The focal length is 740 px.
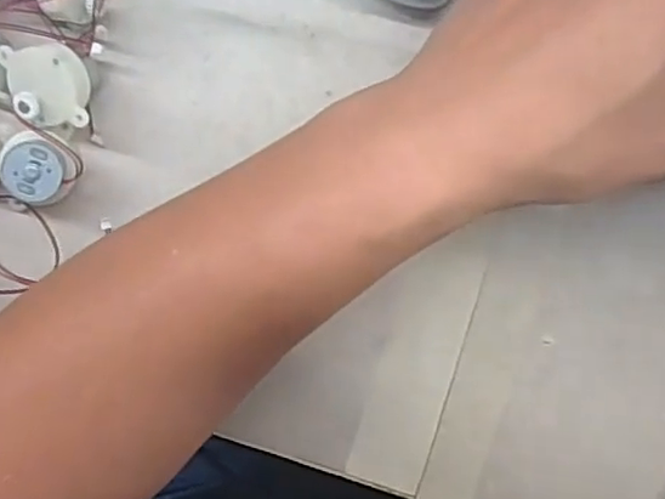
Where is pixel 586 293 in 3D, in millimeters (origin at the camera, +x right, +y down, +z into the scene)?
(103, 18, 313)

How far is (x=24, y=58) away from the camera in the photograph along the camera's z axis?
28.2 centimetres

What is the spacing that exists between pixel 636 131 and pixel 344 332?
0.480 feet

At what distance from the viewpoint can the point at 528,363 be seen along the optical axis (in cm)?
31.6

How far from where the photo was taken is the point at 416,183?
21.0 centimetres

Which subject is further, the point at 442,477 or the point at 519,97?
the point at 442,477

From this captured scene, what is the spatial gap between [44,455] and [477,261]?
0.18m

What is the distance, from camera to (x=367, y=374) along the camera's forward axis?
1.042 feet

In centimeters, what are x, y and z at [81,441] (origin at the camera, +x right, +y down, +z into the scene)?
(-8.1, 6.1, 23.3)

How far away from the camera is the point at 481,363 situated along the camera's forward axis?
31.8 centimetres

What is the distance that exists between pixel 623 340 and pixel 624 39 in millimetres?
150

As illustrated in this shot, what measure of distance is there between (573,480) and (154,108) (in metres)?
0.23

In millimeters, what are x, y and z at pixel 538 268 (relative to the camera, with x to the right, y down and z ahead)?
(84, 8, 314)

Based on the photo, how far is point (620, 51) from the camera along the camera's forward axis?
20.4cm

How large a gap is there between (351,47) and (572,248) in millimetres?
122

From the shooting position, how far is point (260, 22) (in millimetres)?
309

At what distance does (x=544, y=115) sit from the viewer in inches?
8.18

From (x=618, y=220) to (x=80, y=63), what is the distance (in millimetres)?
226

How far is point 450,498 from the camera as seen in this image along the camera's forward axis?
31.6cm

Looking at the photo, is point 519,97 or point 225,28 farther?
point 225,28
